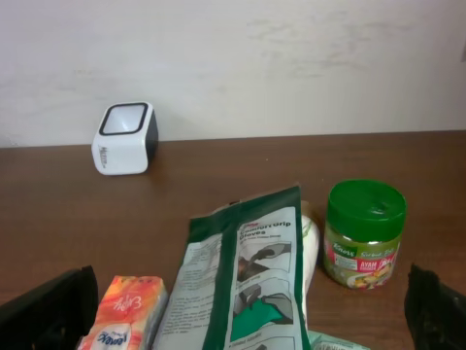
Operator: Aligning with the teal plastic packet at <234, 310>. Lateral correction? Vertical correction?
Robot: left 8 millimeters and down 123 millimeters
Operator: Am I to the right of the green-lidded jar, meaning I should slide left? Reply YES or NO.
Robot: NO
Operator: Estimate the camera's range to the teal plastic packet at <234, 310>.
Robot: about 240 millimeters
